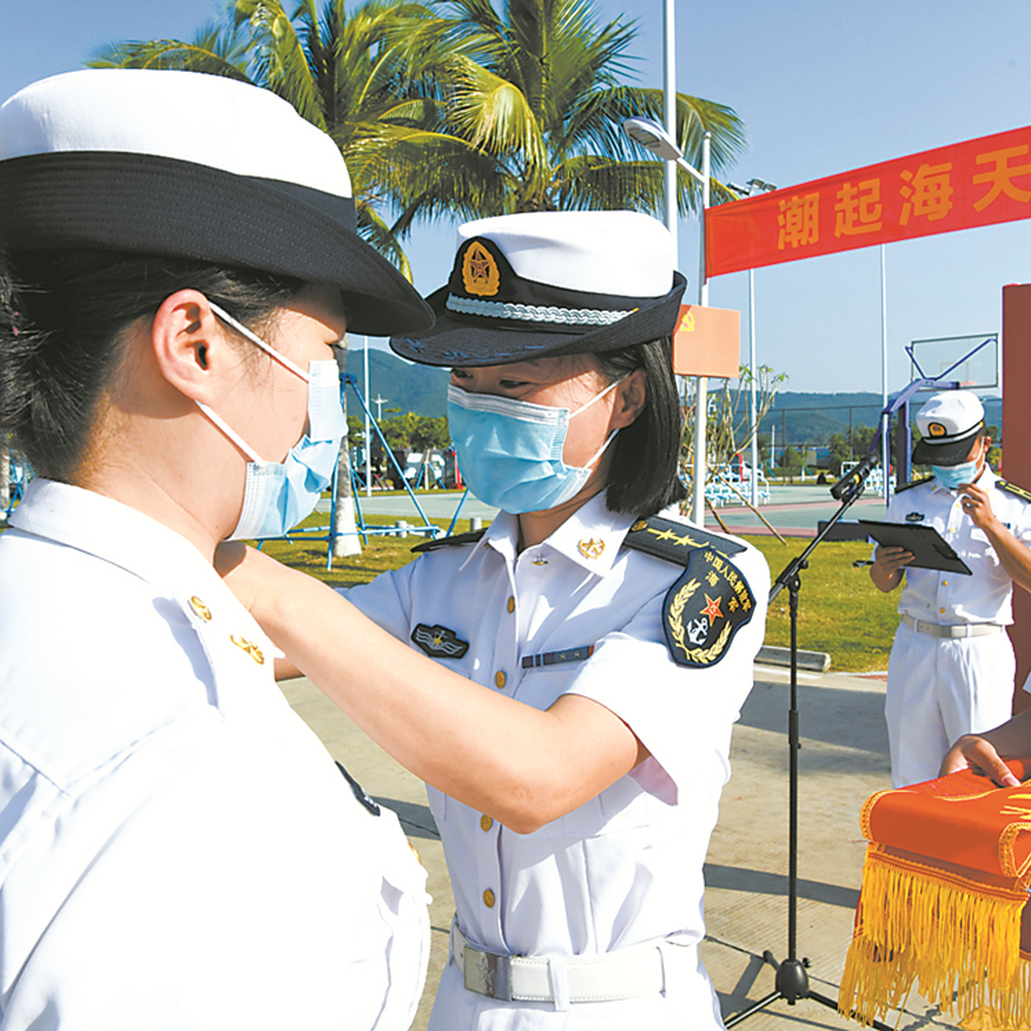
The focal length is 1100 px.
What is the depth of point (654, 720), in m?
0.809
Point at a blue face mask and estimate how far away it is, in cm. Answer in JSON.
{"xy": [300, 463], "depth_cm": 69.7}
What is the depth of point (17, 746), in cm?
45.8
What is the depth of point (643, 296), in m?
0.966
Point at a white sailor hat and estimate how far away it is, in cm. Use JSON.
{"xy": [187, 183], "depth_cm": 54.3}
